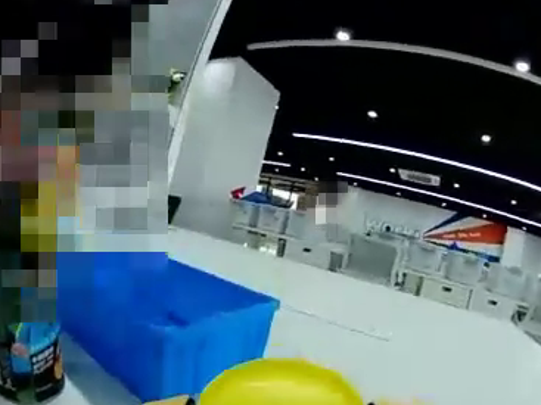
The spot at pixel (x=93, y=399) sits 0.17m from the camera.
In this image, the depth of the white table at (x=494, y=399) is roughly 0.26m.
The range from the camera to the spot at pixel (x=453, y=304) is 2.01m.
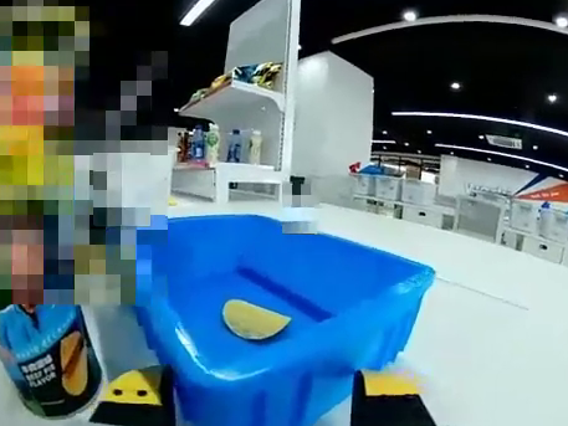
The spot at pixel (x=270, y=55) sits 1.28m from the camera.
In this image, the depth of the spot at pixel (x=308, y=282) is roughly 0.24m.
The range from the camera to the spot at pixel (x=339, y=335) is 0.08m.
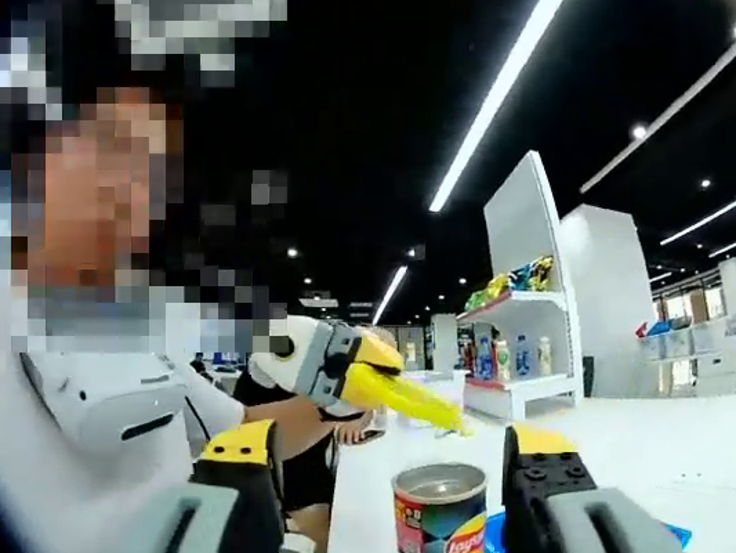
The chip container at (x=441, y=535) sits 0.12m from the camera.
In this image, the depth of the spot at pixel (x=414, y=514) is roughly 0.14m.
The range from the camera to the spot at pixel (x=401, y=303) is 6.05m.
